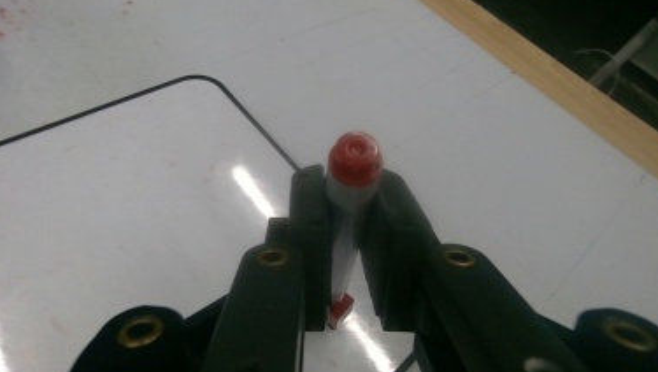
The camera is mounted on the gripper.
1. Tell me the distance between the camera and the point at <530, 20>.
1.615 m
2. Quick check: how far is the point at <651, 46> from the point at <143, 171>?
1.646 m
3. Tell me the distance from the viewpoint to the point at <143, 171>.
0.193 m
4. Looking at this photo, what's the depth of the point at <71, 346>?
0.143 m
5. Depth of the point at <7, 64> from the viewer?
0.216 m
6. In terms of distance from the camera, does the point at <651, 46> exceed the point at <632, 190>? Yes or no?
Yes
